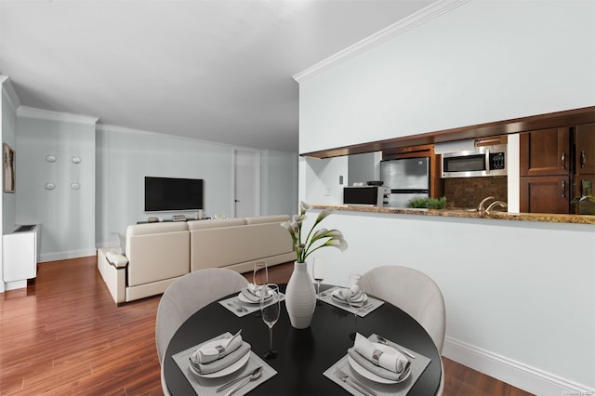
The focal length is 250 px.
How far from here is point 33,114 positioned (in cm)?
428

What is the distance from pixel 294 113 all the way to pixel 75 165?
13.6 ft

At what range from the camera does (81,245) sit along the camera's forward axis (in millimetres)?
4691

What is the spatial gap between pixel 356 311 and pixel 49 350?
251 centimetres

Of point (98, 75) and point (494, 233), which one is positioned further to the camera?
point (98, 75)

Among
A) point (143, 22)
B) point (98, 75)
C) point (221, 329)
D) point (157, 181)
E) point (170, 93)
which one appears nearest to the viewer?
point (221, 329)

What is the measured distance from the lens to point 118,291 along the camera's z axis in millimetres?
2729

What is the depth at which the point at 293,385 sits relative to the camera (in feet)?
2.38

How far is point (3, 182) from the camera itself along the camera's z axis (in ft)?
10.6

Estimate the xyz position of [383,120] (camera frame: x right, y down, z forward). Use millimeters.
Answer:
(761, -687, 2227)

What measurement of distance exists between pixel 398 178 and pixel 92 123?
557 cm

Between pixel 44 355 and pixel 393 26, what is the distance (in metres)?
3.81

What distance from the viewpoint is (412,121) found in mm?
2049

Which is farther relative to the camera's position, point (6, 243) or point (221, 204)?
point (221, 204)

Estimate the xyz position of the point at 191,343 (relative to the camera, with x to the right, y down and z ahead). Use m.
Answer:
(-0.39, 0.53, 0.92)

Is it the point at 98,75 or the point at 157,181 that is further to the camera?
the point at 157,181

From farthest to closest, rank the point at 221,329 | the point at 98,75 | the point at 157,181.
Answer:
the point at 157,181
the point at 98,75
the point at 221,329

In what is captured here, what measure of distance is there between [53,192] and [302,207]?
542 centimetres

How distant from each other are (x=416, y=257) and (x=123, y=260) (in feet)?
9.65

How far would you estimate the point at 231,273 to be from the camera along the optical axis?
1572 mm

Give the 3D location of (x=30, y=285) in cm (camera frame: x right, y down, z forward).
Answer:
(-352, 116, 332)

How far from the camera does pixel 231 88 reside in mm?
3324

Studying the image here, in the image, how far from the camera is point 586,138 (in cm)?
242
